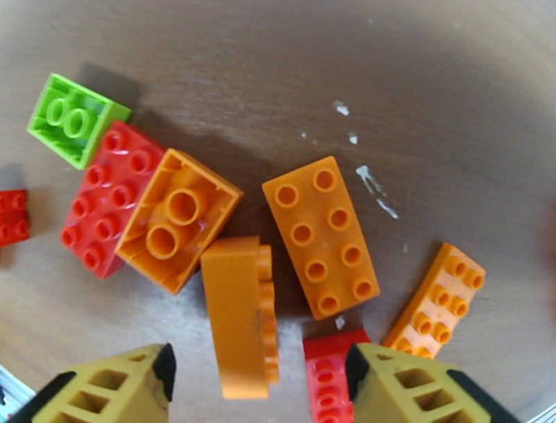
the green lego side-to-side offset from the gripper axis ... Left by 90 mm.
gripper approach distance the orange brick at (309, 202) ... 45 mm.
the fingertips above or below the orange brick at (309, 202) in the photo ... Below.
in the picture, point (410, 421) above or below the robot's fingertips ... Below.
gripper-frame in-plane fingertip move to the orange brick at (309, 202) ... Right by 14 mm, then up by 37 mm.
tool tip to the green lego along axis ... 53 mm.
